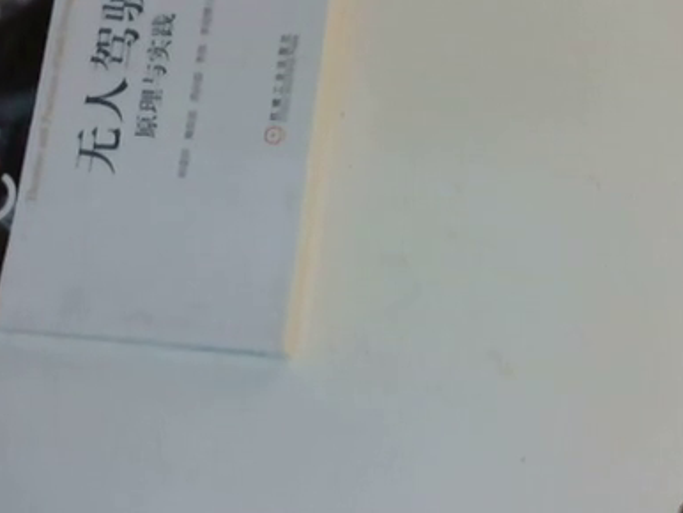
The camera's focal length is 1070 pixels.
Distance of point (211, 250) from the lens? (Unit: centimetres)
36.8

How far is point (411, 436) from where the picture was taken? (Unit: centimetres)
34.2

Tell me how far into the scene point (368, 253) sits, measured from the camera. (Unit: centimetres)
36.3

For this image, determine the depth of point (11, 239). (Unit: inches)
15.1

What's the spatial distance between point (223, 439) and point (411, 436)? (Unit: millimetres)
63

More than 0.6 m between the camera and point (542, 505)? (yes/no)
No

